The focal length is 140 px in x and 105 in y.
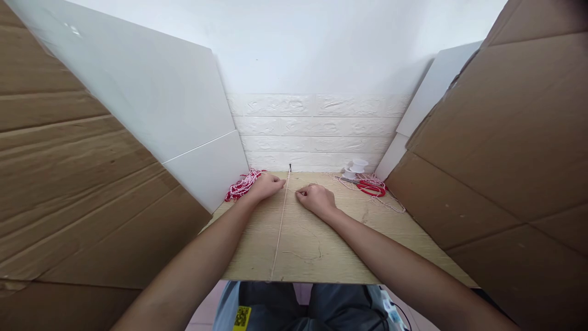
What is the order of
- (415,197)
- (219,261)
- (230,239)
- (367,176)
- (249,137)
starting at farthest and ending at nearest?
(367,176) > (249,137) > (415,197) > (230,239) > (219,261)

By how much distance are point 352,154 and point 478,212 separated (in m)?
0.33

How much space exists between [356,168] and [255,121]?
38.9 centimetres

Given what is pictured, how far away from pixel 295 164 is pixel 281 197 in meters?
0.18

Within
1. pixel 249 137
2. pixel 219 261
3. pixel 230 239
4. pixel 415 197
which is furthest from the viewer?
pixel 249 137

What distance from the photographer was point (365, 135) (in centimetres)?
45.9

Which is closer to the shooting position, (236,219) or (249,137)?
(236,219)

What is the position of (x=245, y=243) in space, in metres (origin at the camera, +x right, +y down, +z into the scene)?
(-0.112, 0.224, 0.314)

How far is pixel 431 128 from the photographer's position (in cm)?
31.7

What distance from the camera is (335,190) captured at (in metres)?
0.47

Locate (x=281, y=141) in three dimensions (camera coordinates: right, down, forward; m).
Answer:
(-0.053, -0.106, 0.478)

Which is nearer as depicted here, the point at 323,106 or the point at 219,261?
the point at 219,261

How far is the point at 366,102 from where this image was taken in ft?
1.27

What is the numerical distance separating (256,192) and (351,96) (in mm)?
406

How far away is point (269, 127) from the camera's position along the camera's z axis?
0.44 m

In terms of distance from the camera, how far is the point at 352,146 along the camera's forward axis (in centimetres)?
48.7

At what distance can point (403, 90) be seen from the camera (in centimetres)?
36.4

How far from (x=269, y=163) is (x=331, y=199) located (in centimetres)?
29.1

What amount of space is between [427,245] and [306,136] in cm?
45.7

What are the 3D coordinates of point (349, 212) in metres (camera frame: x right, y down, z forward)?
(0.142, 0.168, 0.394)

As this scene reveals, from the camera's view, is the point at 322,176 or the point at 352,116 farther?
the point at 322,176

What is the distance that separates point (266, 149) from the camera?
1.657ft

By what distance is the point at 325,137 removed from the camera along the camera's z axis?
0.46m
